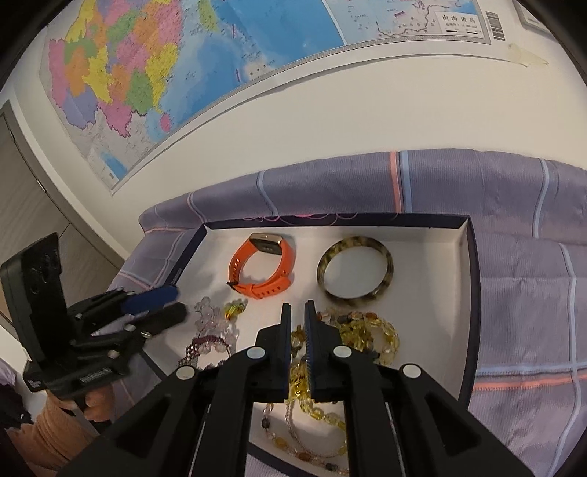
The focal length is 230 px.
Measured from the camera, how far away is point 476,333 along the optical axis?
86mm

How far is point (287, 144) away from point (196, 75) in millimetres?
148

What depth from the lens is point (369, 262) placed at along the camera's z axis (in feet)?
0.57

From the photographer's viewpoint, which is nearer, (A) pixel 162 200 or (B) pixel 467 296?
(B) pixel 467 296

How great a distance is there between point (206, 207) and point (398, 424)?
1.234ft

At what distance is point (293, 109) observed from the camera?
0.653 ft

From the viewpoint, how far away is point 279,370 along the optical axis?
0.07 m

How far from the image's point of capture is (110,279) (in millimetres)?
1064

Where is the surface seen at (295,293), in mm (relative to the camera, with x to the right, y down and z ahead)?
(1, 34, 189)

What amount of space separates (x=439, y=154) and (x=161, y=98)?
355 mm

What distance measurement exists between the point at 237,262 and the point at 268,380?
0.562ft

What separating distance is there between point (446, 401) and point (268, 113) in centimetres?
27.1

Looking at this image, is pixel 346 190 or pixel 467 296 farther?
pixel 346 190

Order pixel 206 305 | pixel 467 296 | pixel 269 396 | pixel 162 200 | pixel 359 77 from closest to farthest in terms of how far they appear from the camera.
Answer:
pixel 269 396 → pixel 467 296 → pixel 359 77 → pixel 206 305 → pixel 162 200

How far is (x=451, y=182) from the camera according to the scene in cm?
16.5

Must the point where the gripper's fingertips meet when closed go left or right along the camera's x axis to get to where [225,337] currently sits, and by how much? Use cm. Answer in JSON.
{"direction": "left", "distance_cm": 6.4}

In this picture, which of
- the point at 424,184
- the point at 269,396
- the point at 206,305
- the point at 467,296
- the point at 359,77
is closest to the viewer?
the point at 269,396

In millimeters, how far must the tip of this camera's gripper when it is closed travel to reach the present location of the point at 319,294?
53

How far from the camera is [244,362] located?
0.232 feet

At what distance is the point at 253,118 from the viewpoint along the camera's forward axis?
0.732 feet

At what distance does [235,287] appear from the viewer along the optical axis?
0.20m

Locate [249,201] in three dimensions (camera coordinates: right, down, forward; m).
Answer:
(-0.062, -0.072, 0.301)

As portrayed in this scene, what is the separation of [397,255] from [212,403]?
0.527 feet

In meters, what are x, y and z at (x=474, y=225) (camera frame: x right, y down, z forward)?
(0.162, -0.026, 0.154)

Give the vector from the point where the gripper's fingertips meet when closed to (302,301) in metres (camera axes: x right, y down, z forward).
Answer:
(0.005, 0.002, 0.051)

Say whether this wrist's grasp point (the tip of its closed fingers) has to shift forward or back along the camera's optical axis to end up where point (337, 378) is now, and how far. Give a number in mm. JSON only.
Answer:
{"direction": "back", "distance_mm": 60}

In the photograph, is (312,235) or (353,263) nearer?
(353,263)
